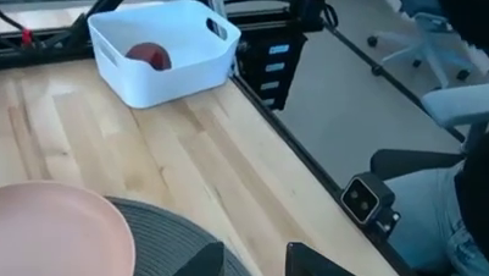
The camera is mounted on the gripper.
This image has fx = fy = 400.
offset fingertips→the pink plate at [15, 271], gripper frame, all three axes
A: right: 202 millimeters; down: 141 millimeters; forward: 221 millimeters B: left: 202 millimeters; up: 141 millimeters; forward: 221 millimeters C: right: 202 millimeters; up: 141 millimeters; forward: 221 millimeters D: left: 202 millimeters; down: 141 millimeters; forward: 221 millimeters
D
